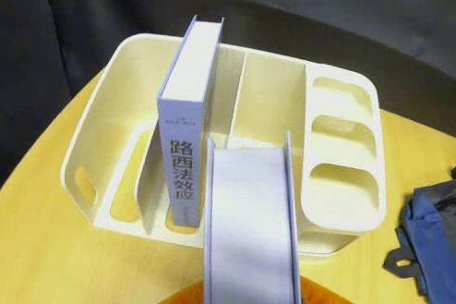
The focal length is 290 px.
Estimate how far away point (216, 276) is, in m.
0.110
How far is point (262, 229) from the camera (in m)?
0.121
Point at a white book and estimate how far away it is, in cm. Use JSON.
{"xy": [252, 285], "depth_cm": 10.7}
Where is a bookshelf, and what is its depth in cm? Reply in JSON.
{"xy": [105, 128], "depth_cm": 33.4}
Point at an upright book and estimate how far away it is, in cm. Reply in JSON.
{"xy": [190, 128], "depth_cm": 22.0}
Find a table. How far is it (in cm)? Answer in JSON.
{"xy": [59, 277], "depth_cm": 28.7}
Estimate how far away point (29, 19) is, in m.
0.479
